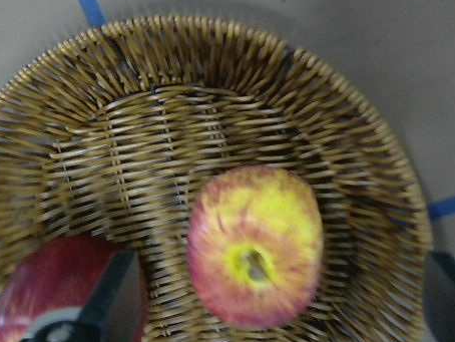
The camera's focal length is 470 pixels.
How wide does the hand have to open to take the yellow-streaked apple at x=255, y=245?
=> The yellow-streaked apple at x=255, y=245: about 65 millimeters.
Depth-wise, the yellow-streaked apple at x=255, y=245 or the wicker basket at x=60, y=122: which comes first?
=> The yellow-streaked apple is the nearer one.
